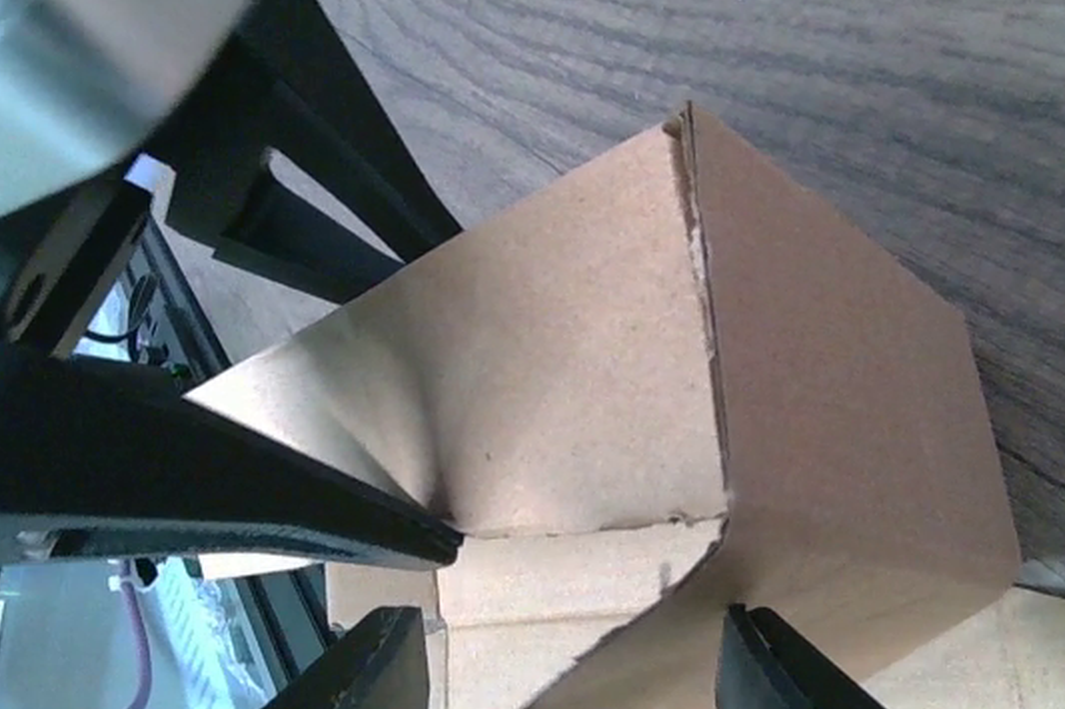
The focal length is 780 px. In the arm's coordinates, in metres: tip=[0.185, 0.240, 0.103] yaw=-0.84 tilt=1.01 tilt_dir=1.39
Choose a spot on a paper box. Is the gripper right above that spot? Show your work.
Paper box: at (664, 382)
Where the gripper would land: (633, 649)
Offset right in the picture ~ 0.014 m
Offset up in the picture ~ 0.032 m
Picture right, in the arm's axes = (cos(yaw), sin(yaw)) = (cos(-0.84), sin(-0.84)) = (0.667, -0.745)
Picture up, in the arm's axes = (-sin(yaw), cos(yaw)) = (0.745, 0.667)
Move = offset right * picture right + offset up * picture up = 0.014 * (0.667, -0.745) + 0.032 * (0.745, 0.667) = (0.033, 0.011) m
Target = tip + move = (0.185, 0.240) + (0.033, 0.011) = (0.218, 0.251) m
Length of the move = sqrt(0.033**2 + 0.011**2) = 0.035 m
Lined up (within 0.02 m)? 0.035 >= 0.02, so no
